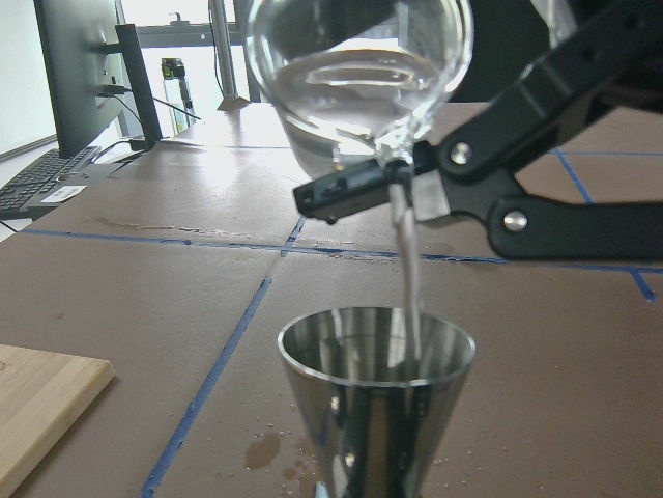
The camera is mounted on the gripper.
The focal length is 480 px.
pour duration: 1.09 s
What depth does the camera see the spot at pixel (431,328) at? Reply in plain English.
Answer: 221 millimeters.
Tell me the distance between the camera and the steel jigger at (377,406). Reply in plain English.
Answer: 173 millimeters from the camera.
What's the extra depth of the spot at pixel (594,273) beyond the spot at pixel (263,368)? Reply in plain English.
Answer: The gap is 104 millimeters.
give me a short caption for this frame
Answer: A black gripper tips a clear glass to pour liquid into a shiny metal cup.
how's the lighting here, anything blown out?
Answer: It's daylit, and the window area at the back is overexposed.
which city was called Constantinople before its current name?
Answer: Istanbul
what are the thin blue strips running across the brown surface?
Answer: Blue tape
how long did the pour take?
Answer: The pour took 1.09 s.
